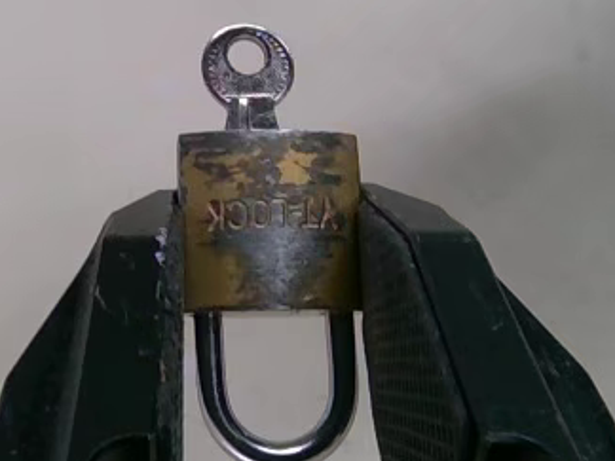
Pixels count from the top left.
> Please tell me the depth of the brass padlock near (270, 222) as seen from the camera. Measure in cm. Leave out the unit.
9.4
> Looking at this photo, would you say point (304, 202) is nearer to the camera than point (505, 109)? (yes/no)
yes
> Where along the depth axis is point (213, 270), counting from the camera (cm)? Leave out the unit.
9.4
> Which one's nearer, point (213, 198) or point (486, 348)?
point (486, 348)
> Where along the depth axis is point (234, 109), counting from the camera (cm)? Leave out the unit.
10.3
